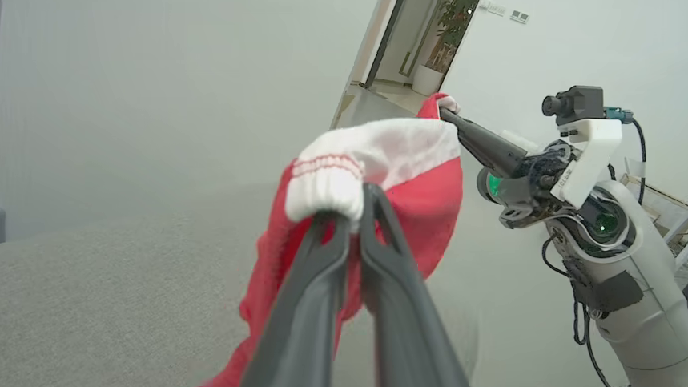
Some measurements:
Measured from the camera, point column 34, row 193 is 71.0cm away.
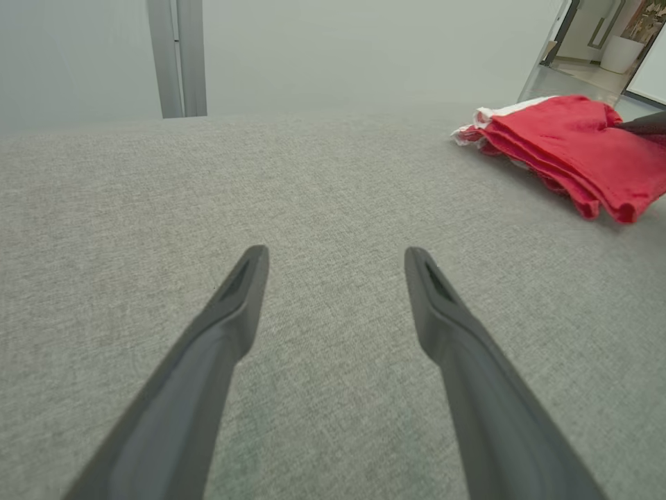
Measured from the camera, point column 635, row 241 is 26.1cm away.
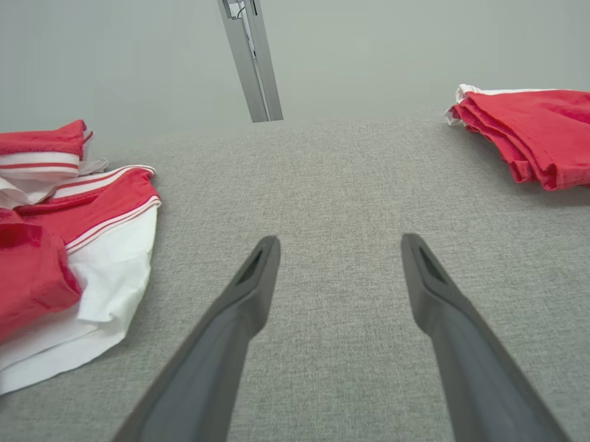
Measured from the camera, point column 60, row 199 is 30.7cm away.
